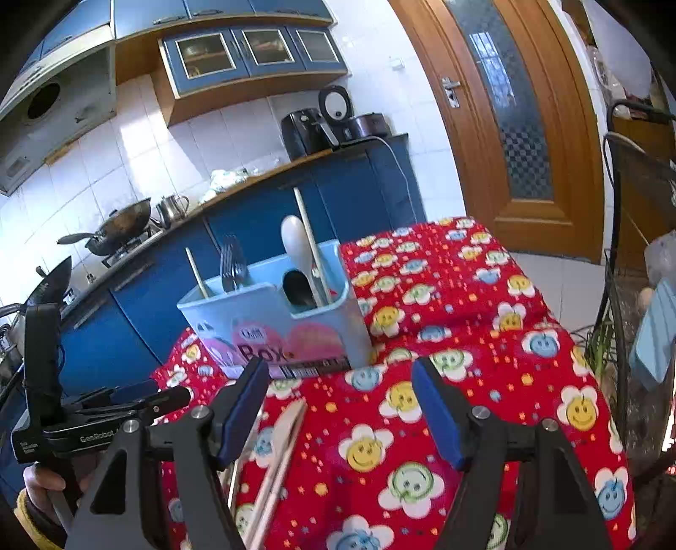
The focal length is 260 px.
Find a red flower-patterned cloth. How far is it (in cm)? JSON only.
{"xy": [440, 289], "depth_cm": 29.0}
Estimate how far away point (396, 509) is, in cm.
11.5
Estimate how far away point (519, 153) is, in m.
0.932
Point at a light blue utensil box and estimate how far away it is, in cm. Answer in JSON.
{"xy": [254, 320], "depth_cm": 22.8}
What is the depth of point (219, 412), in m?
0.075
